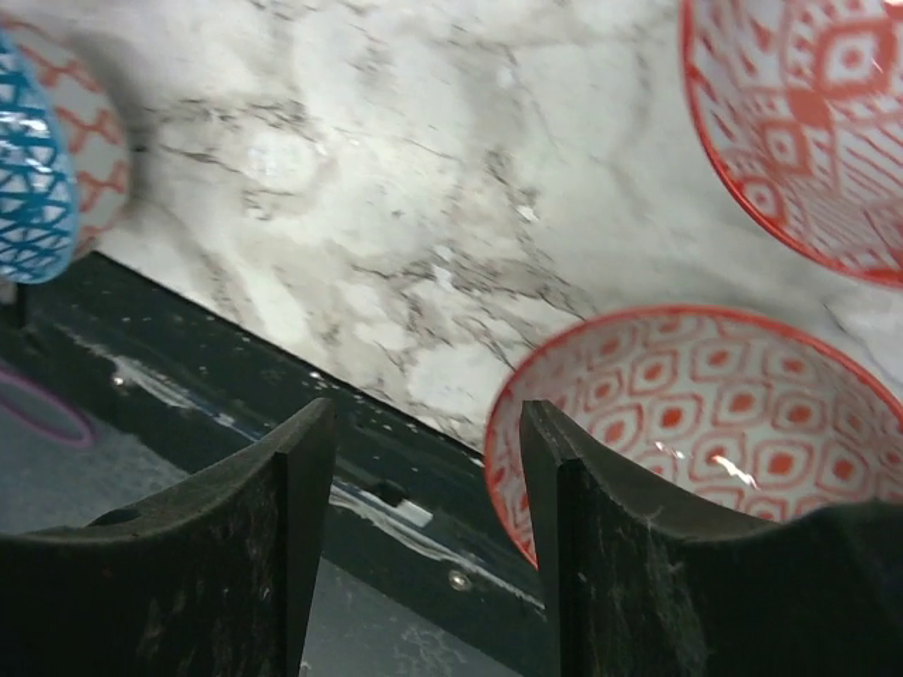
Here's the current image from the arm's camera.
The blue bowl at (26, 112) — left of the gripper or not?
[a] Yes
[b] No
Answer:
[a]
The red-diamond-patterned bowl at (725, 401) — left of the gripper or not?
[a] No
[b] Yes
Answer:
[a]
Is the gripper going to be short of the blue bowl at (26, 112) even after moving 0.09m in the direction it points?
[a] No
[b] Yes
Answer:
[b]
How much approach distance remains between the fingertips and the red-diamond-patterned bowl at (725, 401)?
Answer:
0.025m.
